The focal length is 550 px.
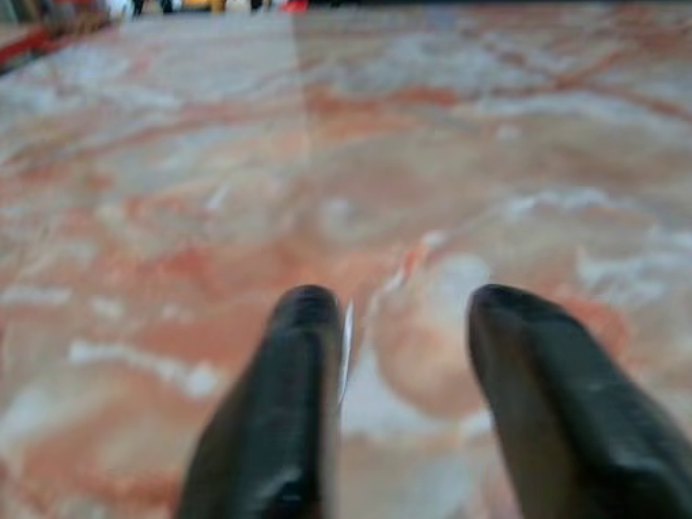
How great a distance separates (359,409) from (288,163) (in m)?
0.213

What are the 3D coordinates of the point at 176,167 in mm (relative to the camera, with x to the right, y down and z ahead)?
(-114, -61, 374)

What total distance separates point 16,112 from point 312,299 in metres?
0.510

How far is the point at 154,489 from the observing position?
17.4 cm

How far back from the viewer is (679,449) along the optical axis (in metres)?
0.060

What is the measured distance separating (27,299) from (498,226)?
23.3 centimetres

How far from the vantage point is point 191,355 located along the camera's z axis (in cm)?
22.2

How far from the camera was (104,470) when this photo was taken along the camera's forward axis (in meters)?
0.181

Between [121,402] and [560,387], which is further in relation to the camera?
[121,402]

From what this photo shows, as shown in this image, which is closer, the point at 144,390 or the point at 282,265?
the point at 144,390

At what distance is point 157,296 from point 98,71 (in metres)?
0.443

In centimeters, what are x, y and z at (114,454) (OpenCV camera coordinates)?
(-7.8, 6.6, 18.6)

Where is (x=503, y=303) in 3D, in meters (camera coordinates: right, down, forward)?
(0.026, 0.007, 0.091)

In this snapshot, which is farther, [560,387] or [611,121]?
[611,121]

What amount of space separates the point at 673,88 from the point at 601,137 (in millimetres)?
125

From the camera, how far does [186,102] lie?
19.13 inches

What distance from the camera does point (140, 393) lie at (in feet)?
0.680

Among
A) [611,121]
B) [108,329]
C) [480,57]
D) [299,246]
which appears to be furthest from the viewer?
[480,57]

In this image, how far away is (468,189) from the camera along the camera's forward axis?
0.319 metres

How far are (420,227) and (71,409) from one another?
179 millimetres

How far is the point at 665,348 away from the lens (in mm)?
210

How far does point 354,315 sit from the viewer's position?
233 millimetres

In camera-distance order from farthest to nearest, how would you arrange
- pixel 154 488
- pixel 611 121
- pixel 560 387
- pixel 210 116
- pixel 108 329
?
1. pixel 210 116
2. pixel 611 121
3. pixel 108 329
4. pixel 154 488
5. pixel 560 387
